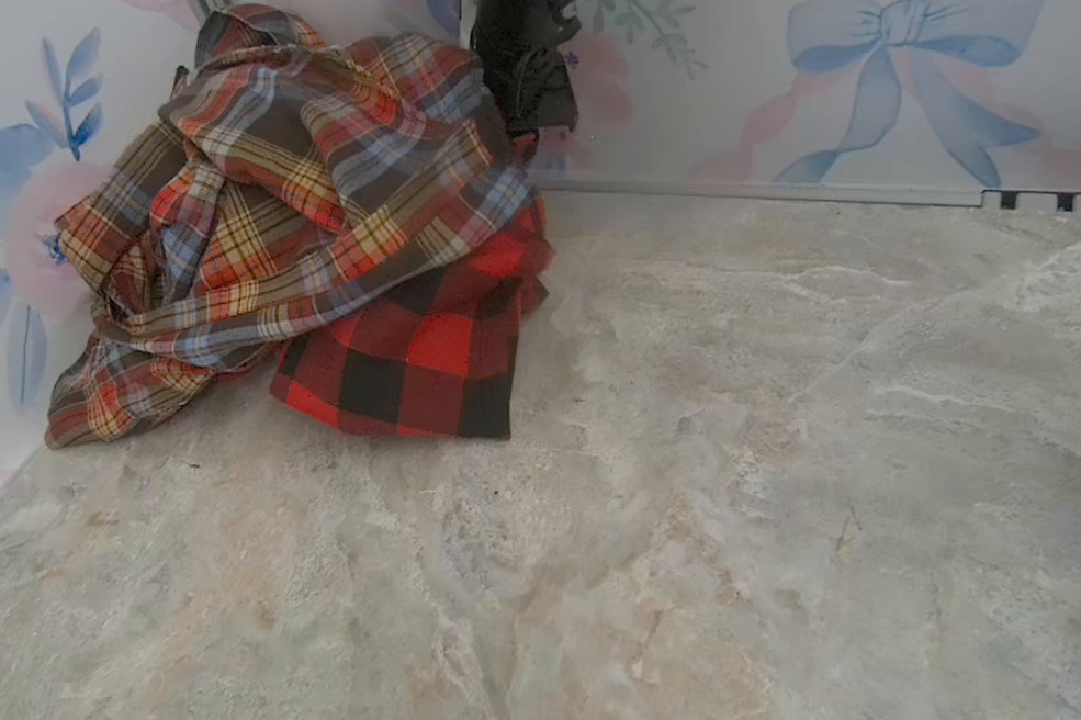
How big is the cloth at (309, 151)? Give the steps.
Physical size ≈ 29.7 cm
Opposite edges: (81, 275), (476, 62)
Size in the image = √((476 − 81)² + (275 − 62)²) = 449 px
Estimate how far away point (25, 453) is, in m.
0.623
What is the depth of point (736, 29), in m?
0.525
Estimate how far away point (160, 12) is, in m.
0.669
